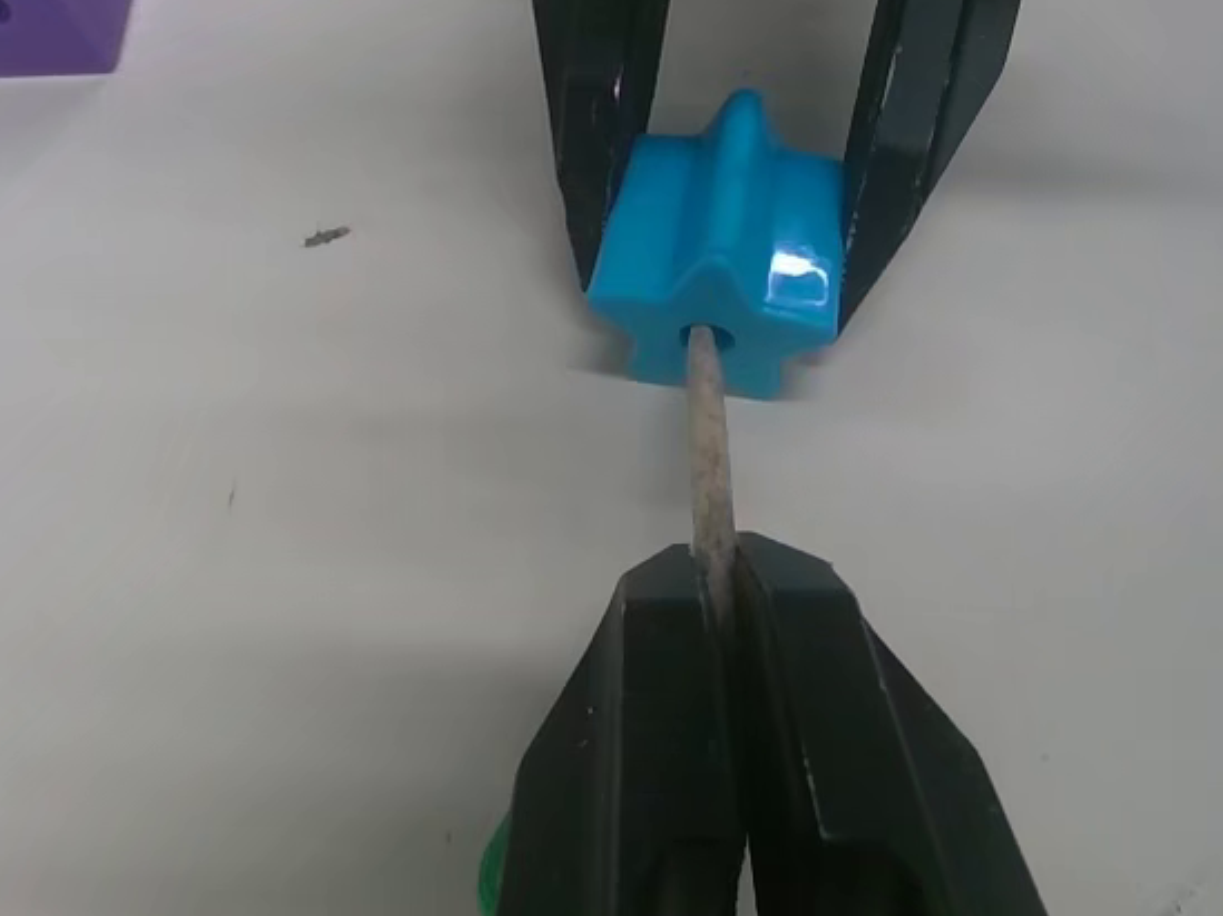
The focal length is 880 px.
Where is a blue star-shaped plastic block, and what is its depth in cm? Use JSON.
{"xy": [722, 223], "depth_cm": 10.9}
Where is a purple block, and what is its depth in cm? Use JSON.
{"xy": [5, 16], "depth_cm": 14.9}
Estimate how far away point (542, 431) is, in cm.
12.8
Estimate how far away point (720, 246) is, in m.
0.11
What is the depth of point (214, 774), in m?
0.11
